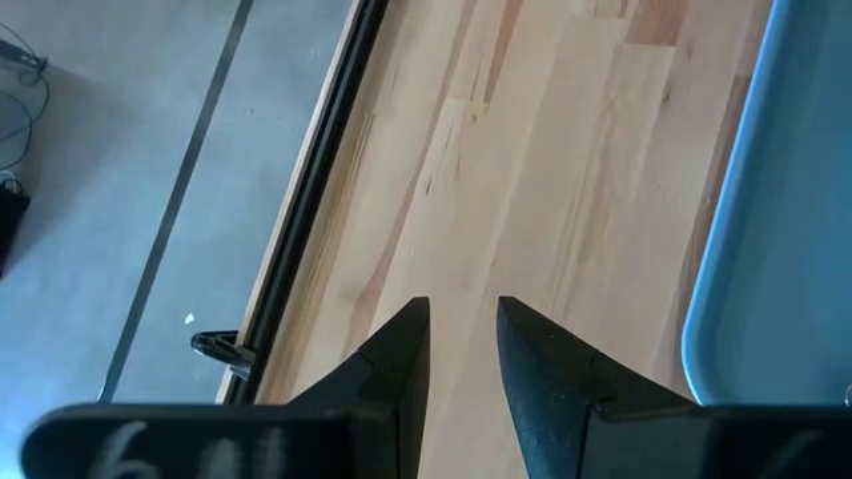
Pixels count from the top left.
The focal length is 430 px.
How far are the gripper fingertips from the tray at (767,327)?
Around 0.281 meters

